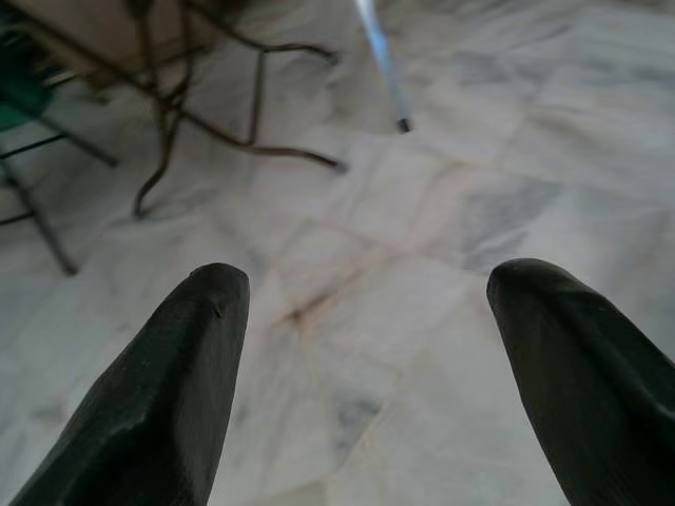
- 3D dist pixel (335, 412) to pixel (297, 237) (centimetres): 39
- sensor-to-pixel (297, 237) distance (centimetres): 95
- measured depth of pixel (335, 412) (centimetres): 73
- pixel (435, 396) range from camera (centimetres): 69
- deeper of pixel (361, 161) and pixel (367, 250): pixel (361, 161)
